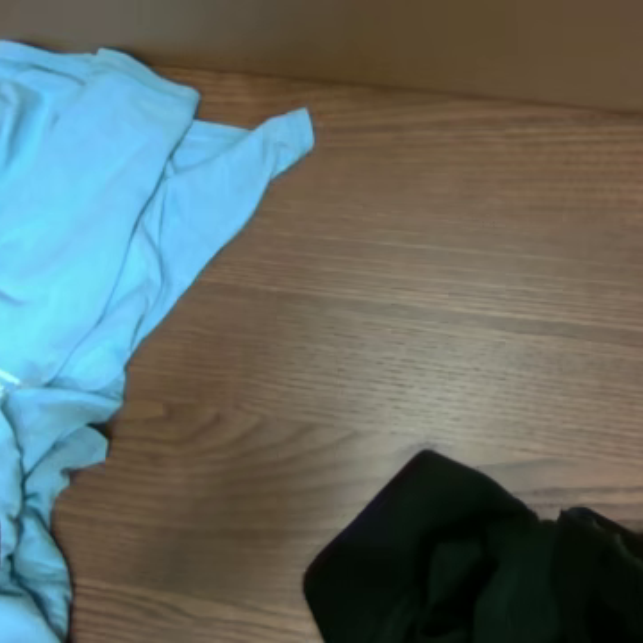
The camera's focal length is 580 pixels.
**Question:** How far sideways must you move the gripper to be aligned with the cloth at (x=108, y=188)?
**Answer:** left 12.4cm

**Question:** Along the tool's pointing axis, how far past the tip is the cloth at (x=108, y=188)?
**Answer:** approximately 34.7cm

